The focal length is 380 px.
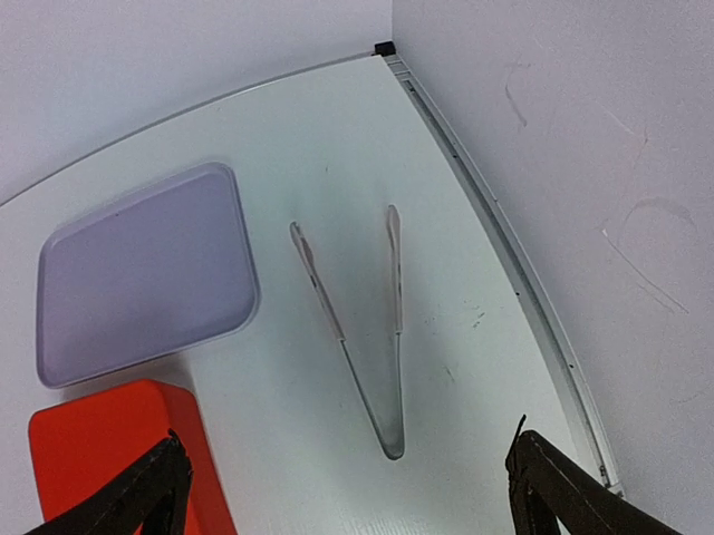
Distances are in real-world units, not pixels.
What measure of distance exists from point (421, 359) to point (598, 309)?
0.168 metres

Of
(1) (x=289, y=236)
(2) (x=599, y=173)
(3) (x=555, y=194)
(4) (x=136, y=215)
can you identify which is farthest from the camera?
(4) (x=136, y=215)

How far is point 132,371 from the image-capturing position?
350 millimetres

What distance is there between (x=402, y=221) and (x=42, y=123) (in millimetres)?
552

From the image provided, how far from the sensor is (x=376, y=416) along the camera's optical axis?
31.9cm

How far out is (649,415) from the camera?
23.5 cm

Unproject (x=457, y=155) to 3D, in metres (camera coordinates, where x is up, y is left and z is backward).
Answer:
(0.133, -0.129, -0.426)

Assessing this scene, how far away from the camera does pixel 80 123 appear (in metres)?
0.465

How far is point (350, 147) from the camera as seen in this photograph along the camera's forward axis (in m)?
0.441

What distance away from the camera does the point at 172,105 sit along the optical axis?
0.513m

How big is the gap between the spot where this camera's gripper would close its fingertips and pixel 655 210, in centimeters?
25.0

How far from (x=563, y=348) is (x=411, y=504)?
0.203 metres

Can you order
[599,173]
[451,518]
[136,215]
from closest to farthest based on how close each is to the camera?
[599,173], [451,518], [136,215]

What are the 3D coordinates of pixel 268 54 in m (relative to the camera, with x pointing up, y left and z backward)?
(0.317, 0.119, -0.499)

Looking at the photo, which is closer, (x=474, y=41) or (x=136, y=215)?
(x=474, y=41)

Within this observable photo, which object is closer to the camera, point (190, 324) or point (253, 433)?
point (253, 433)

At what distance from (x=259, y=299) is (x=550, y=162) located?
30.3cm

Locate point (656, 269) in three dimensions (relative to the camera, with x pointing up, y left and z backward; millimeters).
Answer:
(-1, -218, -211)

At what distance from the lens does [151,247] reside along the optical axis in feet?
1.329

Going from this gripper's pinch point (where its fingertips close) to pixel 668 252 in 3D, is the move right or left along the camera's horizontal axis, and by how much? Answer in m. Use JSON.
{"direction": "right", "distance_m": 0.217}

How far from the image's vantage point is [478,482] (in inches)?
11.29

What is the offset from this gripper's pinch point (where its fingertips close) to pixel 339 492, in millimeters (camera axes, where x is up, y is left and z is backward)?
(-142, 7, -201)

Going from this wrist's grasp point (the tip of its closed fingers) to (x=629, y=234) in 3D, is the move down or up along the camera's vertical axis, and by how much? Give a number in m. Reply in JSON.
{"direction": "up", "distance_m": 0.077}

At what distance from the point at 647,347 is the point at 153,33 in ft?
2.107

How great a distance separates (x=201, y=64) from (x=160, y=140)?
12.7 cm

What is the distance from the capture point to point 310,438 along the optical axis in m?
0.315

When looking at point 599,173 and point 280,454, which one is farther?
point 280,454
